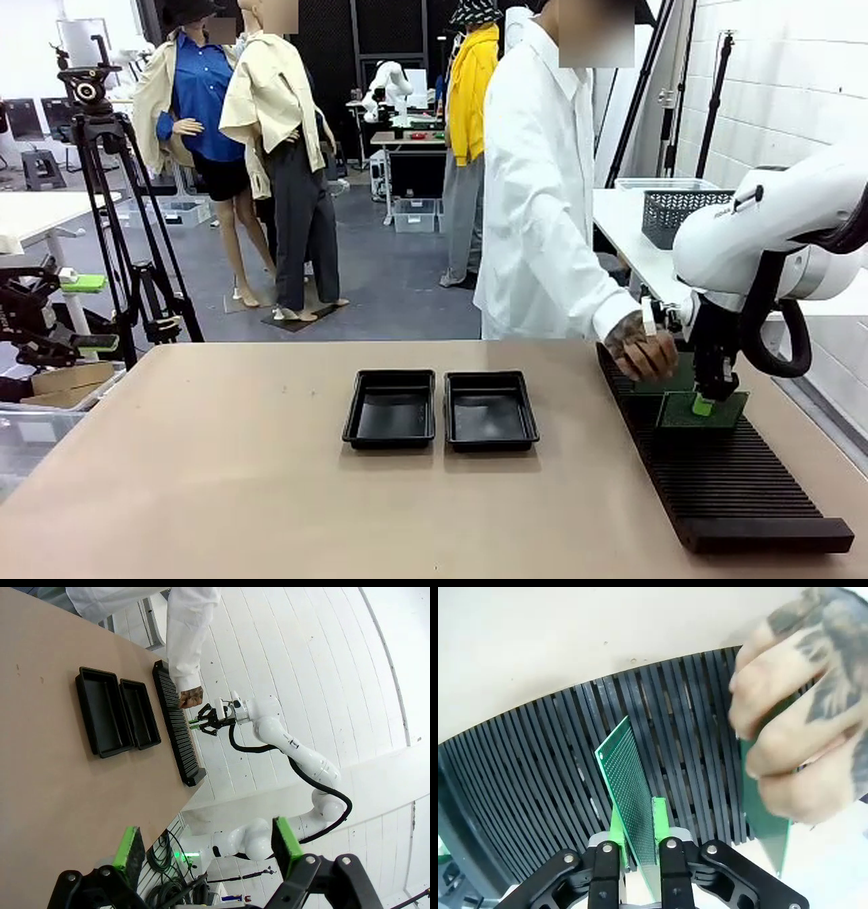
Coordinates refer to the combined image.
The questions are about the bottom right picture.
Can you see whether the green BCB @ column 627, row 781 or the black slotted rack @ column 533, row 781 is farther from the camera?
the black slotted rack
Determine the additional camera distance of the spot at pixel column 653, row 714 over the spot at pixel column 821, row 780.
about 10.0 centimetres
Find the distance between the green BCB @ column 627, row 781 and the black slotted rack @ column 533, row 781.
about 9.8 centimetres
